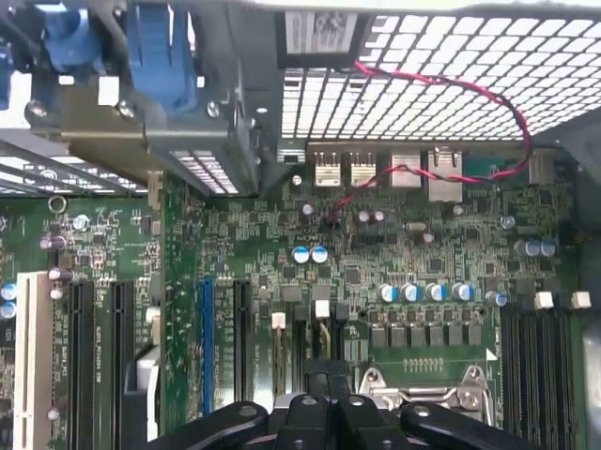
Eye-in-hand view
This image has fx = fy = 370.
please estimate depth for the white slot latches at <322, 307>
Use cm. 17.8
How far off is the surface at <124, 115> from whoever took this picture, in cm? 8.7
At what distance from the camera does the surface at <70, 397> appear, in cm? 18.1
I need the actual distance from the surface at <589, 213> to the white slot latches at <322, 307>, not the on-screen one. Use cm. 15.0
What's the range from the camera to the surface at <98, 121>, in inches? 3.4
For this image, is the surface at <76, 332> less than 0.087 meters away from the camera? no
